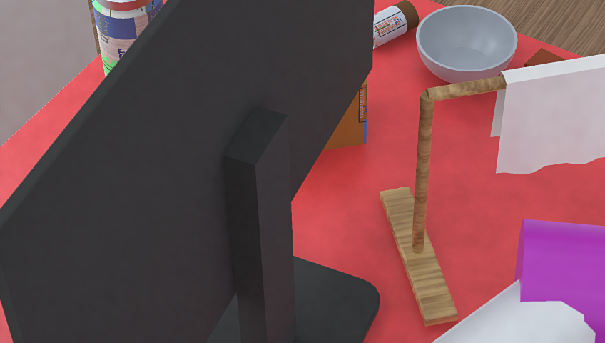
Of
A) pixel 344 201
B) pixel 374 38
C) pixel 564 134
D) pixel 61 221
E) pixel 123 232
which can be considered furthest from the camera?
pixel 374 38

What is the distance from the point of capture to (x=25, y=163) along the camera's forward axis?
133.3 cm

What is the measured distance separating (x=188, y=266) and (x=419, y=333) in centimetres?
30.5

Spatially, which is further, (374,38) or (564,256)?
(374,38)

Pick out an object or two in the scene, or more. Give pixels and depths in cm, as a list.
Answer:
- bowl [466,43]: 143.2 cm

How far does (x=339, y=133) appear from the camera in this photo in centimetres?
132.3

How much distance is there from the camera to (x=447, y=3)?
8.499 feet

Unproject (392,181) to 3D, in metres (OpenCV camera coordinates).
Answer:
(0.088, 0.010, 1.305)

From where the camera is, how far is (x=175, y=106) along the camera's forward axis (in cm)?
84.6

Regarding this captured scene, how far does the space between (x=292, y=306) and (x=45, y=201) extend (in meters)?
0.441

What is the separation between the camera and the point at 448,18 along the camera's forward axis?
142.4 cm

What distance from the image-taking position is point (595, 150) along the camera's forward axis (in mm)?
1163

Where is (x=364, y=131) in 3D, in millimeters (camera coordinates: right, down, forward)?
(62, -40, 1326)

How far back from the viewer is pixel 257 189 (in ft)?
3.143

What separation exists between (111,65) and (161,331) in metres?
0.492

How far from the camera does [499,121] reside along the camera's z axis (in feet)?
3.759

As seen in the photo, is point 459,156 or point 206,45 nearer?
point 206,45

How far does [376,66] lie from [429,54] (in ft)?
0.189
